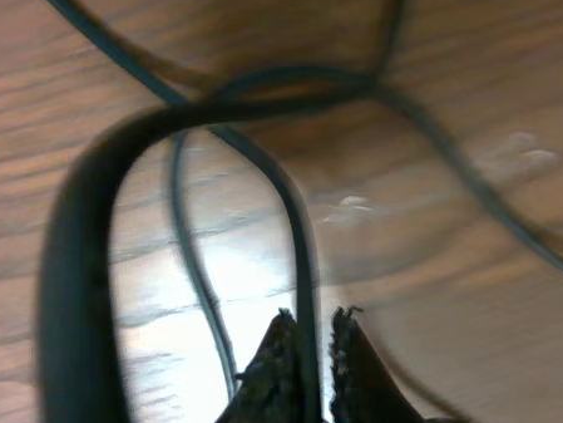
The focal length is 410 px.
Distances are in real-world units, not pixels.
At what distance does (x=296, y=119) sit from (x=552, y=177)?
9.6 cm

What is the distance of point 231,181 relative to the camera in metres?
0.140

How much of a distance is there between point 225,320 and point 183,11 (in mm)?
107

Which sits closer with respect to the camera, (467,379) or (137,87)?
(137,87)

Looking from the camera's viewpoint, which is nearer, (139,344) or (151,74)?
(151,74)

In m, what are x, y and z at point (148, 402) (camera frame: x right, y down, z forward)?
(-0.053, 0.076, 0.165)

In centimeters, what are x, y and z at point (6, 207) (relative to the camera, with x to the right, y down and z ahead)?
(-9.2, -0.1, 14.1)

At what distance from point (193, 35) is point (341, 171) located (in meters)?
0.064

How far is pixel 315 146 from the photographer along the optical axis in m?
0.138

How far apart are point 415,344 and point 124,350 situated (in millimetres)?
114

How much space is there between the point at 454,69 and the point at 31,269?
0.161 m

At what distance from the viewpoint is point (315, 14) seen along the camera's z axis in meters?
0.126

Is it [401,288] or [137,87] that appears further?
[401,288]

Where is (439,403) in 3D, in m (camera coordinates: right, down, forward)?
(0.068, 0.082, 0.170)

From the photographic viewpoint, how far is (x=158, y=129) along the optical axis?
0.135m

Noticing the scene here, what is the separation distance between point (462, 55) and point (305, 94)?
5.3cm

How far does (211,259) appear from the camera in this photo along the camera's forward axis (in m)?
0.148

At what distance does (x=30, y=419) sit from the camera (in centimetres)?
16.7

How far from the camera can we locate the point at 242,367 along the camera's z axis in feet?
0.531

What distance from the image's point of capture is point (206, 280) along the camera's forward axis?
0.151 metres

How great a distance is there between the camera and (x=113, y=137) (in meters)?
0.135
